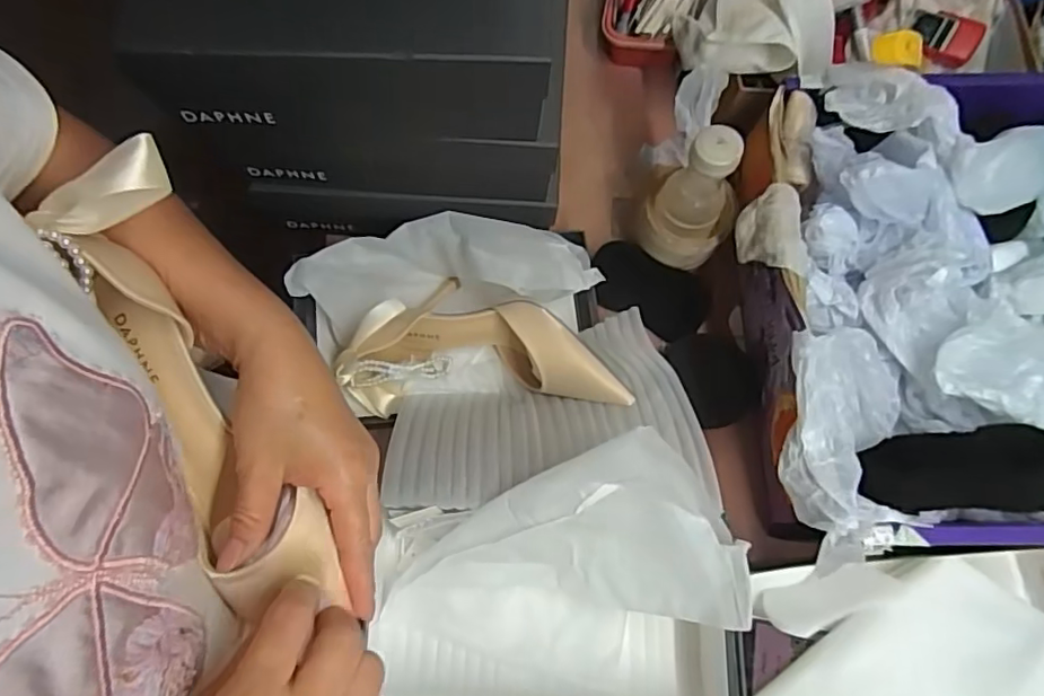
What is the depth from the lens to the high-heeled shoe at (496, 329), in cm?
63.2
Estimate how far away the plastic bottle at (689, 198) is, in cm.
59.6
